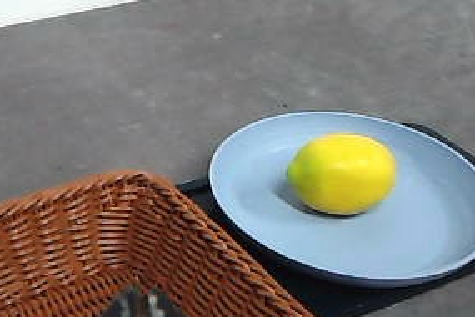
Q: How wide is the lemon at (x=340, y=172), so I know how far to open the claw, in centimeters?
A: 7.5 centimetres
